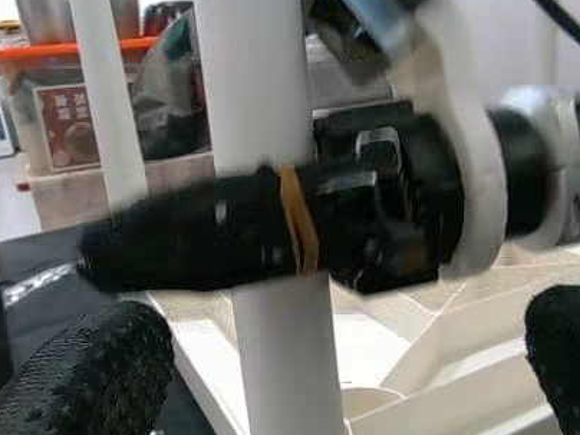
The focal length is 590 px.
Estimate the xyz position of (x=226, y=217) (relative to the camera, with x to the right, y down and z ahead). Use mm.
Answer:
(-17, 0, 165)

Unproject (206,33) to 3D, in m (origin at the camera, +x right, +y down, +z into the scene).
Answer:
(-0.025, -0.054, 0.181)

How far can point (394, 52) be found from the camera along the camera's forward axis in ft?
0.62

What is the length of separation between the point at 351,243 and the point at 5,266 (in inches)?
24.47

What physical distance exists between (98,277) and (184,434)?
19.9cm

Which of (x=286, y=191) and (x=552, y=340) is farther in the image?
(x=286, y=191)

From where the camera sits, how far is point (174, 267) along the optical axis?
0.17 meters

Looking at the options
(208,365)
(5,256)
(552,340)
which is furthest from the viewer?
(5,256)

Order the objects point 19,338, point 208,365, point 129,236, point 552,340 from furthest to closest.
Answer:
point 19,338, point 208,365, point 129,236, point 552,340

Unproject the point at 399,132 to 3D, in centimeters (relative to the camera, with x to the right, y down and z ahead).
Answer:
(3.4, -2.6, 18.3)

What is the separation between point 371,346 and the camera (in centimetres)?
40.2

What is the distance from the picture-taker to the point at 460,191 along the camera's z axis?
0.18 m

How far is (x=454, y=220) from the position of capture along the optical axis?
0.596 ft

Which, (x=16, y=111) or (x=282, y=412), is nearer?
(x=282, y=412)

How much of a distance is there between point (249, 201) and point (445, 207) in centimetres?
6.0

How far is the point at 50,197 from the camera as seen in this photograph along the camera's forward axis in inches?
51.30

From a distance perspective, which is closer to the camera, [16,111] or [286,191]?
[286,191]

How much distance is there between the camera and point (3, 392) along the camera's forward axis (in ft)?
0.23

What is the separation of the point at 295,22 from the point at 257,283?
0.08 m

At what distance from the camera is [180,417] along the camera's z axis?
352mm

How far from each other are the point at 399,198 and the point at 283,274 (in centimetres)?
4.2

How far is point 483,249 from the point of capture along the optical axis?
0.18m

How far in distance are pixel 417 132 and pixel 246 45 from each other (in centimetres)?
5.8
